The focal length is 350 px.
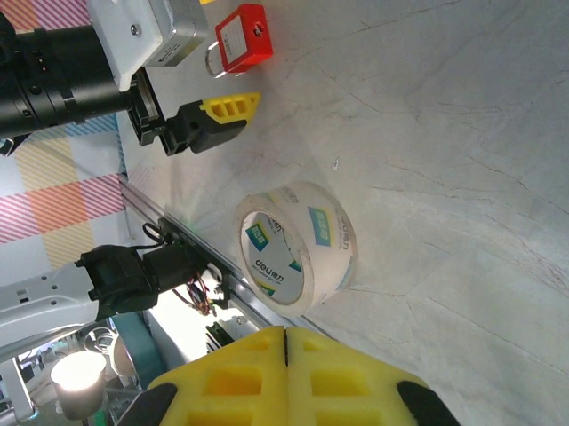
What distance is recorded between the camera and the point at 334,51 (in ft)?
0.759

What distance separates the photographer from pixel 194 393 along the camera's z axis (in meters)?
0.061

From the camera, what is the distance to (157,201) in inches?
22.99

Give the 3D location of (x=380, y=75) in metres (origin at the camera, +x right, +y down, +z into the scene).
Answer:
(0.061, -0.084, 0.212)

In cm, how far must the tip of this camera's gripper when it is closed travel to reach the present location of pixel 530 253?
15.2

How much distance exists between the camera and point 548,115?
6.09 inches

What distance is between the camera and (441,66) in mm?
183

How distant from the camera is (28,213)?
643 millimetres

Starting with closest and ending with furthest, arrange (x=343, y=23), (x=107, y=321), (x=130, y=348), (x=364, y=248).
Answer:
1. (x=343, y=23)
2. (x=364, y=248)
3. (x=130, y=348)
4. (x=107, y=321)

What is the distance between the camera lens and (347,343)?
1.011 feet

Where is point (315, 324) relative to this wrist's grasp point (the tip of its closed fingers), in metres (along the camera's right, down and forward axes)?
(0.032, 0.072, 0.245)

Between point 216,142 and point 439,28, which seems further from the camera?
point 216,142

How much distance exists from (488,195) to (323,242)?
107mm

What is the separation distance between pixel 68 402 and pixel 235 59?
96.1cm

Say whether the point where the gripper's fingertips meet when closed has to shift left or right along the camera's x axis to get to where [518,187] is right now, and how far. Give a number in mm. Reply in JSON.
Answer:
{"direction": "right", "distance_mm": 117}

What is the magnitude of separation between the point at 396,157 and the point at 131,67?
0.168 metres

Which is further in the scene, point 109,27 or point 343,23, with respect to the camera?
point 343,23

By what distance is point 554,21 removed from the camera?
0.475ft

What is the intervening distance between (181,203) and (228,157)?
0.165 m

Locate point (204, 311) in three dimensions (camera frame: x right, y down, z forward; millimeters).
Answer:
(-119, 153, 544)

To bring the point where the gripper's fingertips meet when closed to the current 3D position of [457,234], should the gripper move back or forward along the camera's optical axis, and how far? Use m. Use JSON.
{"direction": "forward", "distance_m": 0.110}

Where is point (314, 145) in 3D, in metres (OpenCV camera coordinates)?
(0.026, -0.054, 0.271)

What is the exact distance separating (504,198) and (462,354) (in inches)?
4.25

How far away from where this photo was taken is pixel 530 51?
0.504 feet

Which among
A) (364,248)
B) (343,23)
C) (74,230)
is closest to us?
(343,23)

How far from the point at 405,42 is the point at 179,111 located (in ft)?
0.485
